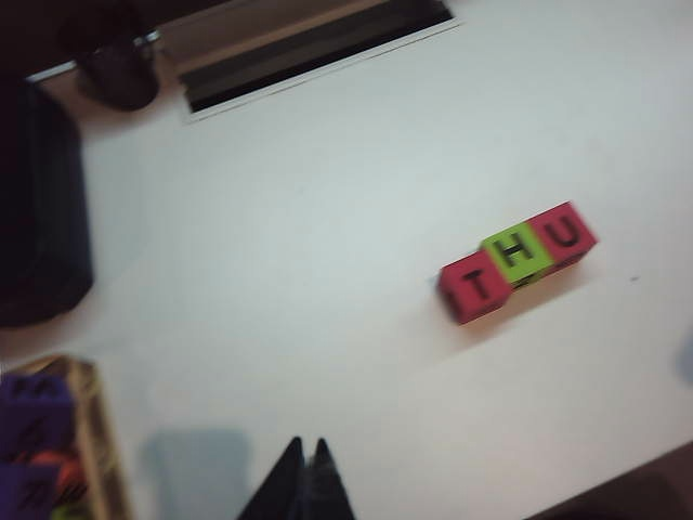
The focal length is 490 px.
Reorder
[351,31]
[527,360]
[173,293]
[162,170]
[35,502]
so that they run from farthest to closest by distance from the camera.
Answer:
[351,31] → [162,170] → [173,293] → [527,360] → [35,502]

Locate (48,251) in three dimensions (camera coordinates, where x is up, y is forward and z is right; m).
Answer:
(0.009, 0.480, -0.299)

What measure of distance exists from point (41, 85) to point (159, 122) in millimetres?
190

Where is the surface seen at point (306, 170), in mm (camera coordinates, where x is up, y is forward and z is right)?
(110, 594, -59)

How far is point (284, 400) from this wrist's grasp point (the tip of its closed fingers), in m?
0.417

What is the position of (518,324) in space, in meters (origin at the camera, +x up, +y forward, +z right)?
(-0.065, 0.508, 0.167)

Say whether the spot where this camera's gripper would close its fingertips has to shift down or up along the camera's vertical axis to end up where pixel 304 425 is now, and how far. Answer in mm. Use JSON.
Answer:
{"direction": "down", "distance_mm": 123}

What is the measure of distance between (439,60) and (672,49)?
0.297 metres

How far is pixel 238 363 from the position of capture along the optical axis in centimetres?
51.1

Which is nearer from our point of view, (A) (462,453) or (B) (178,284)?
(A) (462,453)

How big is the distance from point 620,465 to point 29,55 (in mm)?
804

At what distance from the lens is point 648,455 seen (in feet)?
1.489

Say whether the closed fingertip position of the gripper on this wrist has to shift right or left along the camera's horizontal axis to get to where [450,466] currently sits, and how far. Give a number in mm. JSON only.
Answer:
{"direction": "right", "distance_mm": 98}

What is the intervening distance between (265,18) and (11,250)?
42.5 cm

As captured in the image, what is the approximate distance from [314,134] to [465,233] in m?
0.224

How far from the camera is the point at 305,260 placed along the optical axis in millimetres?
550

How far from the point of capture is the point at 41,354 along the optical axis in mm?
528

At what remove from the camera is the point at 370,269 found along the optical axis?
54.1 cm

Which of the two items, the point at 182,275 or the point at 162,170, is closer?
the point at 182,275

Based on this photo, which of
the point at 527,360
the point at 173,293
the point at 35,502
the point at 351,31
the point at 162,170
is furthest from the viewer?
the point at 351,31

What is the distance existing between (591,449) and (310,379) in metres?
0.274

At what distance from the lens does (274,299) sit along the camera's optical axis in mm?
535

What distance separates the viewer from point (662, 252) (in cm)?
52.7

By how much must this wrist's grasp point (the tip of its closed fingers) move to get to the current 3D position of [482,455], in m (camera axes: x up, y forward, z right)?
(-0.144, 0.368, 0.128)

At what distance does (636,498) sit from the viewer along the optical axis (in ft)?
1.455

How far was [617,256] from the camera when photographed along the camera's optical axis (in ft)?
1.735

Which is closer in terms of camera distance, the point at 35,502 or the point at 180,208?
the point at 35,502
